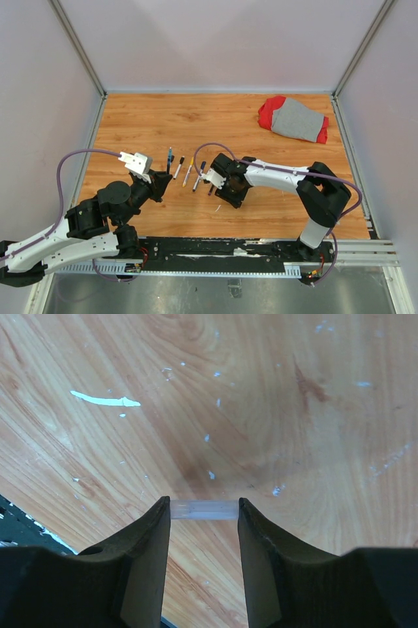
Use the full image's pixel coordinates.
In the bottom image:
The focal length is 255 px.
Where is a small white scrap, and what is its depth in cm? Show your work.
Position in the image: (104, 401)
Endpoints: (76, 396), (140, 404)
Span in pixels = √((140 − 76)² + (404 − 396)²) = 64 px
Real span ≈ 3.2 cm
Depth = focal length × real span / span in pixels = 255 × 3.2 / 64 = 12.8 cm
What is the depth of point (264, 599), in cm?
5.7
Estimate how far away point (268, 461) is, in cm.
14.7
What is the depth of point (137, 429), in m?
0.137
